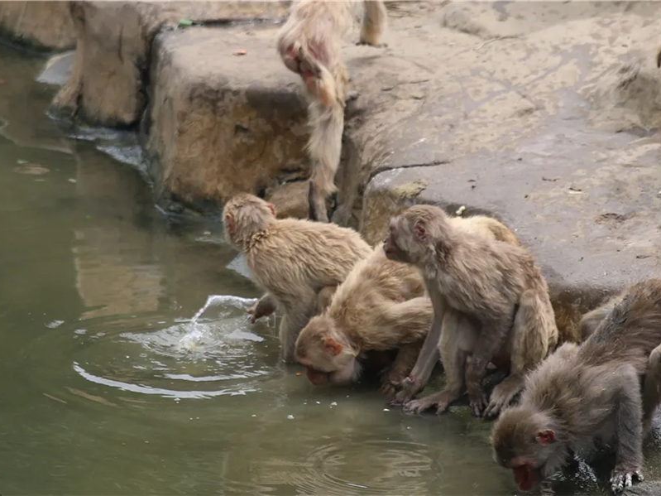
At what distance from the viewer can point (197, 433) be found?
1225 cm

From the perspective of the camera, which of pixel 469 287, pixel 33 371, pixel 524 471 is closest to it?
pixel 524 471

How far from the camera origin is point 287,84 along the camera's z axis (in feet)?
66.1

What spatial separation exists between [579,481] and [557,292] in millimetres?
2614

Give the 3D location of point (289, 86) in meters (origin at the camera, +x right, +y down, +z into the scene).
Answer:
(-0.38, -1.51, 20.08)

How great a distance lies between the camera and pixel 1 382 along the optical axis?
45.2 ft

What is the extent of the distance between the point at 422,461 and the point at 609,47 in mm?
8200

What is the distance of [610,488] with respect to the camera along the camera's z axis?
9.98 meters

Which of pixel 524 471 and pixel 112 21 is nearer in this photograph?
pixel 524 471

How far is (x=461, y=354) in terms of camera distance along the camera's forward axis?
12504mm

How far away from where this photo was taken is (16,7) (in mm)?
33368

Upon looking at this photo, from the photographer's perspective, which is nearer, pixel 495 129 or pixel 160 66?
pixel 495 129

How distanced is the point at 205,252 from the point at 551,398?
30.9 ft

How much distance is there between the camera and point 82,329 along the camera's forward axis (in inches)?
618

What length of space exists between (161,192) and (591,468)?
11534mm

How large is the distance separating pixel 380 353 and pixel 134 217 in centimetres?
769

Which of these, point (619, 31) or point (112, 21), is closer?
point (619, 31)

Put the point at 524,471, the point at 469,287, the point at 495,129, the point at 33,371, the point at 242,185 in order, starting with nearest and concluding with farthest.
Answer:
the point at 524,471
the point at 469,287
the point at 33,371
the point at 495,129
the point at 242,185

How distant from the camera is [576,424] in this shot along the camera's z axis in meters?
10.2

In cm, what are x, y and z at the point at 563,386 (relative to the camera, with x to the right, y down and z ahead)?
(113, 67, 1035)

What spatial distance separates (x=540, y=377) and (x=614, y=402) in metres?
0.48

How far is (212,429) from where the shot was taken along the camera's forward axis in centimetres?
1238

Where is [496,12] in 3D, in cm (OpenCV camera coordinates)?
(164, -233, 2120)
